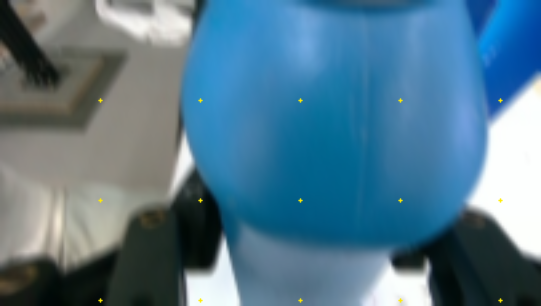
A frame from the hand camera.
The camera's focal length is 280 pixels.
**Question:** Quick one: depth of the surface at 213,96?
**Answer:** Roughly 54 mm

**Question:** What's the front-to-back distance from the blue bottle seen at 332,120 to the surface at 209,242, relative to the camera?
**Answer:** Roughly 29 mm

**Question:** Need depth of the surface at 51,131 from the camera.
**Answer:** Roughly 1131 mm

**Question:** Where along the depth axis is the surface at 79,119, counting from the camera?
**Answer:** Roughly 1176 mm

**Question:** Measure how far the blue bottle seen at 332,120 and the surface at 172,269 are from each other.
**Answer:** Roughly 42 mm

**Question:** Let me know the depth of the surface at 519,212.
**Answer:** Roughly 278 mm

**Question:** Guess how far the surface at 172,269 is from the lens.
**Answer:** Roughly 54 mm

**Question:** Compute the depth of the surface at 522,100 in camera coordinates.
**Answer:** Roughly 392 mm

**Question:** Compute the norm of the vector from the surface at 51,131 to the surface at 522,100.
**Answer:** Roughly 1459 mm

